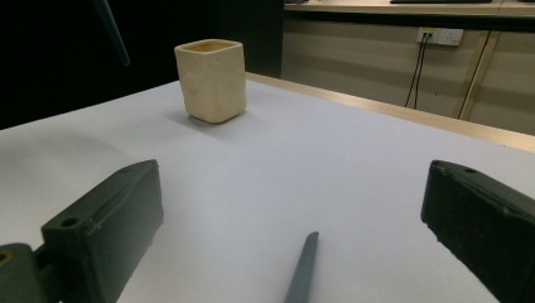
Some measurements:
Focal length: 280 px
the cup measured width: 10 cm
depth to the cup: 38 cm
